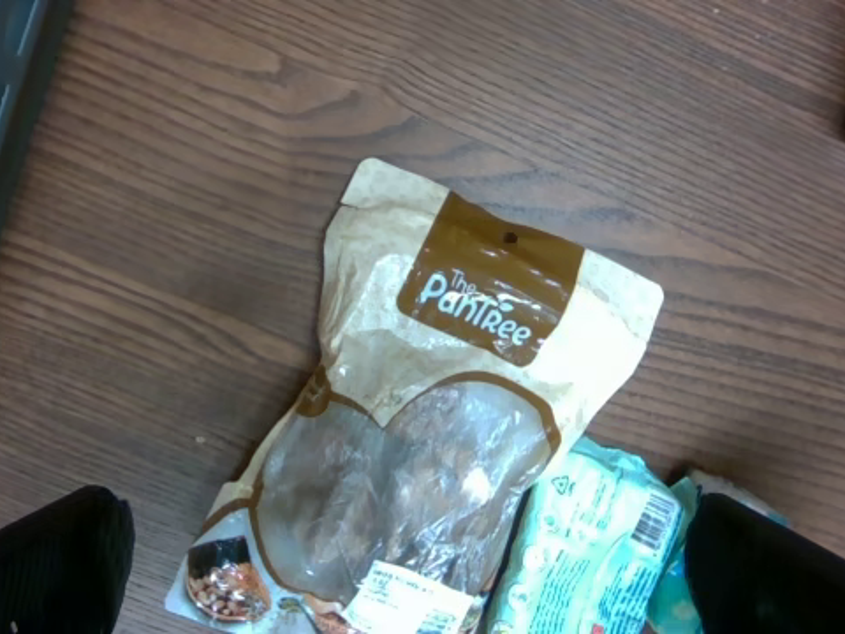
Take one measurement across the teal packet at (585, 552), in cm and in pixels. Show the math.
Actual span ≈ 7.0 cm
Opposite edges: (519, 528), (657, 578)
Span in the image = √((657 - 519)² + (578 - 528)²) = 147 px
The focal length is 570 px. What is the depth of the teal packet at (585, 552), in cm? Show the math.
Distance = focal length · actual span / span in the image = 570 · 7.0 / 147 = 27.1 cm
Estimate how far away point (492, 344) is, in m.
0.25
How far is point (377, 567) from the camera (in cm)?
24.5
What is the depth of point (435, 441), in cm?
24.5
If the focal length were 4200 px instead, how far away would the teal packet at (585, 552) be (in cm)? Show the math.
Distance = focal length · actual span / span in the image = 4200 · 7.0 / 147 = 200.0 cm
